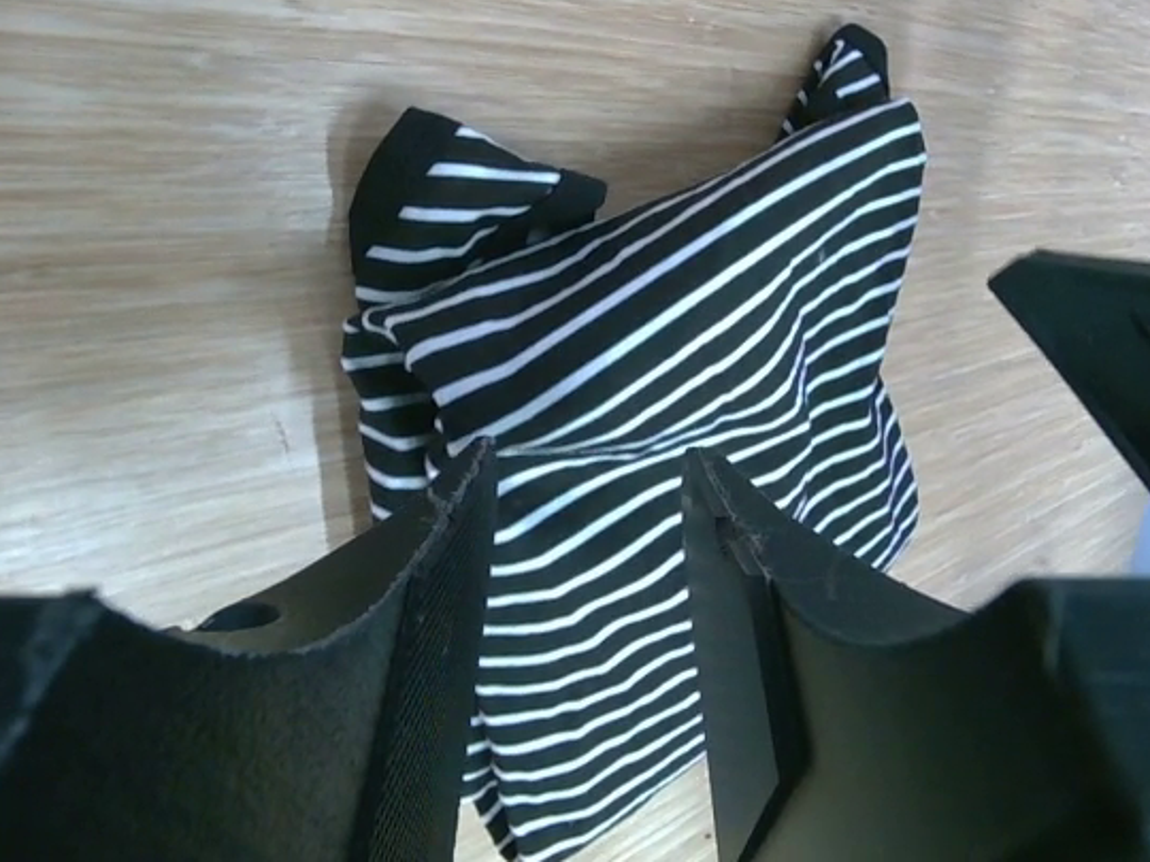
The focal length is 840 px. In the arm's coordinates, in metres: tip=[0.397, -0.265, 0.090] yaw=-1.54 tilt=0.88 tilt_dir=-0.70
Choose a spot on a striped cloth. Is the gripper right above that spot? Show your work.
Striped cloth: pixel (712, 318)
Spot straight below the gripper: (499, 412)
Offset right in the image ≈ 0.057 m
Offset up in the image ≈ 0.012 m
Image right, in the arm's axes = (cos(yaw), sin(yaw)) = (cos(-1.54), sin(-1.54)) = (0.031, -1.000)
Image up, in the arm's axes = (-sin(yaw), cos(yaw)) = (1.000, 0.031)
Move = offset right · image right + offset up · image up = 0.057 · (0.031, -1.000) + 0.012 · (1.000, 0.031) = (0.014, -0.057) m
Goal = tip + move = (0.397, -0.265) + (0.014, -0.057) = (0.411, -0.322) m
Distance to move = √(0.014² + (-0.057)²) = 0.059 m
Lined up (within 0.02 m)? 0.059 ≥ 0.02, so no
